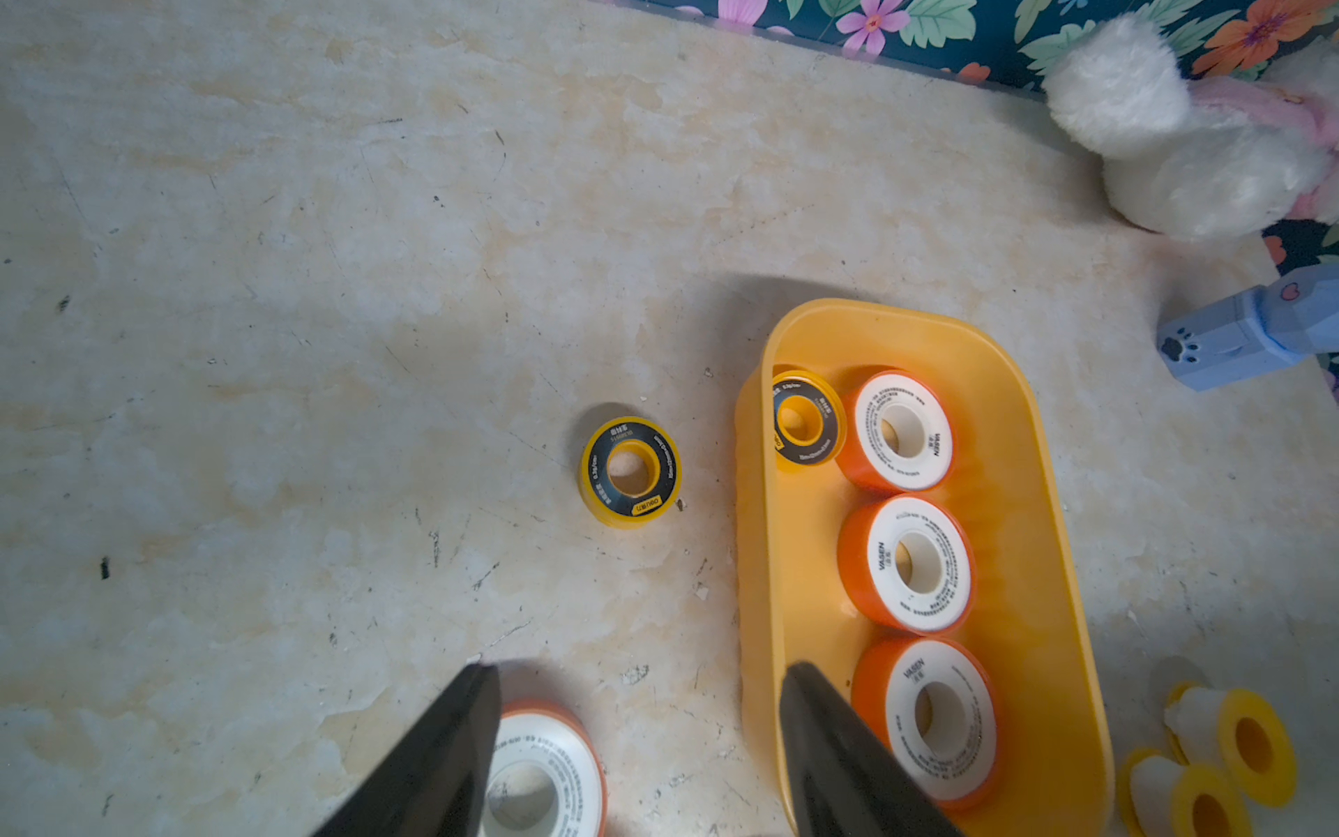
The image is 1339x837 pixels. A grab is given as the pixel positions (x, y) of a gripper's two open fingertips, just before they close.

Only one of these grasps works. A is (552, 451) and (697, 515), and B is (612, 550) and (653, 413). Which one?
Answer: B

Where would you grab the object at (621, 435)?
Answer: [[616, 544], [640, 412]]

